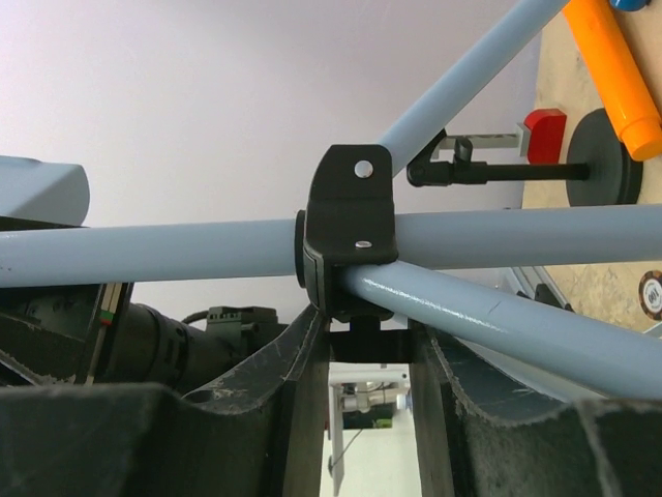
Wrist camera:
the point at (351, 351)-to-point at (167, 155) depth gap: 598 mm
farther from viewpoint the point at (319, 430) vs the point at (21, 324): the point at (21, 324)
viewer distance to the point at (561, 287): 524 mm
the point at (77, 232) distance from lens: 141 mm
